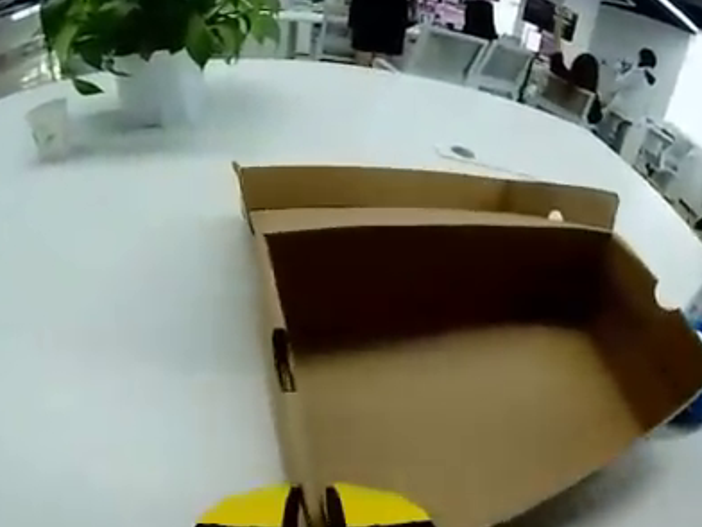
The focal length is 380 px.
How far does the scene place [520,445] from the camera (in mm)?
187

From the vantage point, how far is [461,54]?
6.249ft

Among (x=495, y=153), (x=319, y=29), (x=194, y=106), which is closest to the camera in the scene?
(x=194, y=106)

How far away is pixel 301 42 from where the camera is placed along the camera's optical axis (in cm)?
297.0

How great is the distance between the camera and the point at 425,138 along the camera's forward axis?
576mm

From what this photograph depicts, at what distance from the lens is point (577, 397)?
21.8 centimetres

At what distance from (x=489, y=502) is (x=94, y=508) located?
8.46 inches

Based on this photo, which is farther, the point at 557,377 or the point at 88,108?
the point at 88,108

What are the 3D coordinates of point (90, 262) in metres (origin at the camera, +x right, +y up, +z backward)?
(-0.224, 0.009, -0.273)

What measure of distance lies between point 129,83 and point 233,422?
50.9 cm

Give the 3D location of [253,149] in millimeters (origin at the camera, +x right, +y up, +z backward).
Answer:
(-121, 149, -461)

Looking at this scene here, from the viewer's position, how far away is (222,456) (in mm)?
178

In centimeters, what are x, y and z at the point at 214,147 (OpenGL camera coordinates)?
(-17.3, 15.5, -45.6)

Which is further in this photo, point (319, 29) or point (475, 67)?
point (319, 29)

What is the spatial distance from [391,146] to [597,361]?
1.285 feet

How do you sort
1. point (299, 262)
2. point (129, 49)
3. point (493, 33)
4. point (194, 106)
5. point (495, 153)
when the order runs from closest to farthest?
point (299, 262) → point (129, 49) → point (194, 106) → point (495, 153) → point (493, 33)

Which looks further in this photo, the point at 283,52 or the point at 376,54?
the point at 283,52

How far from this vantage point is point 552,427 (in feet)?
0.649

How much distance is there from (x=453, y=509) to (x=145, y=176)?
0.436 metres

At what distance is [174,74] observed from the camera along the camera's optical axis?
45.7 centimetres

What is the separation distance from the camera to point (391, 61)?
2.221 metres

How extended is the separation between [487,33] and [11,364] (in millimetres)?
3022

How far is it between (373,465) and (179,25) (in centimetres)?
51.2
